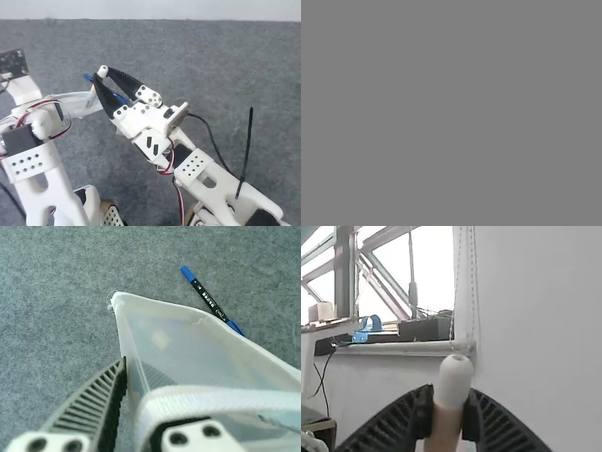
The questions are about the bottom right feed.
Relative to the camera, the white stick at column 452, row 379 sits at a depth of 12 centimeters.
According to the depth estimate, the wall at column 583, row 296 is 50 centimeters from the camera.
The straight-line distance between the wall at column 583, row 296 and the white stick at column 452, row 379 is 44 centimeters.
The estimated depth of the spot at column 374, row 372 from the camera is 101 centimeters.
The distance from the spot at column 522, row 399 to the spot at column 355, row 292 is 127 centimeters.
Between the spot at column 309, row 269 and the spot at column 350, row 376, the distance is 135 centimeters.
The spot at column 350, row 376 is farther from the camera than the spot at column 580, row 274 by 63 centimeters.
